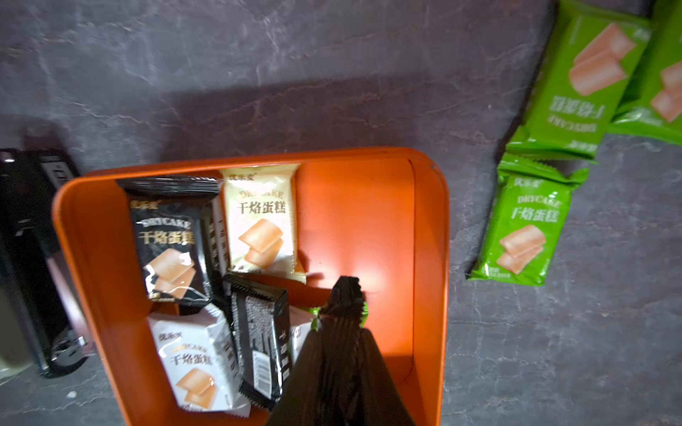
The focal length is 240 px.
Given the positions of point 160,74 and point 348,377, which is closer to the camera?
point 348,377

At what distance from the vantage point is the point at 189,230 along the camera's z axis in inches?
5.46

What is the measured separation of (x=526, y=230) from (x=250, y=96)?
0.195m

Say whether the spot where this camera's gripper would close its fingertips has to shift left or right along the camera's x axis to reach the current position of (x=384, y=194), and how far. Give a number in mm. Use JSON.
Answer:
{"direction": "right", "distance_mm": 32}

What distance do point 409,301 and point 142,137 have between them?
0.216 meters

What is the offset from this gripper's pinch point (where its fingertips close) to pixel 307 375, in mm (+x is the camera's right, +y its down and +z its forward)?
(-9, -5, -26)

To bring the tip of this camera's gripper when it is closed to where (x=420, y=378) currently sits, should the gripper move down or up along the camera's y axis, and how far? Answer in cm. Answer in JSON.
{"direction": "down", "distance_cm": 6.4}

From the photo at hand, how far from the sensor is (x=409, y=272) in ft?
0.577

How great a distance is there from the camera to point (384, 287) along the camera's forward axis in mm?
179

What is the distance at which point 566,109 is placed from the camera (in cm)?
13.7

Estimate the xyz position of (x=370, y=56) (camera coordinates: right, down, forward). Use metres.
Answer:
(0.021, -0.086, 0.146)

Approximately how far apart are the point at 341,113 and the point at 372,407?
140mm

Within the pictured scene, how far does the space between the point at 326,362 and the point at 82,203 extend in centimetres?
13.9

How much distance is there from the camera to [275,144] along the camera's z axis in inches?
6.27

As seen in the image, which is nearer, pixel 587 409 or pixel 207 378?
pixel 207 378

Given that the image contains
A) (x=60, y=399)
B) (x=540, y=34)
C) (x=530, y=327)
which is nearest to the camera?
(x=540, y=34)

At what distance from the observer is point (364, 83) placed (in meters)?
0.149

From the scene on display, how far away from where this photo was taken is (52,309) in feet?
0.539

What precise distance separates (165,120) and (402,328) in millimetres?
219

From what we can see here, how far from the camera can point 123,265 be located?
0.141 m

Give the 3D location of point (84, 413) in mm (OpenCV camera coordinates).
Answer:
(-232, 176, 220)

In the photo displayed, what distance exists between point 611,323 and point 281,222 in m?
0.261

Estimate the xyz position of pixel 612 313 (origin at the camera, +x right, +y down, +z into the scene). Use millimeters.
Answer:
(211, 76, 183)

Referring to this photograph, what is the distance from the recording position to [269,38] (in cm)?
14.5

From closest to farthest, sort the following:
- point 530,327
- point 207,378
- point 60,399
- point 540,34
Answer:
point 540,34, point 207,378, point 530,327, point 60,399

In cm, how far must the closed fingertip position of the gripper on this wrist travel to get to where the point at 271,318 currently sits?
6.4

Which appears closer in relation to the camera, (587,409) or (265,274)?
(265,274)
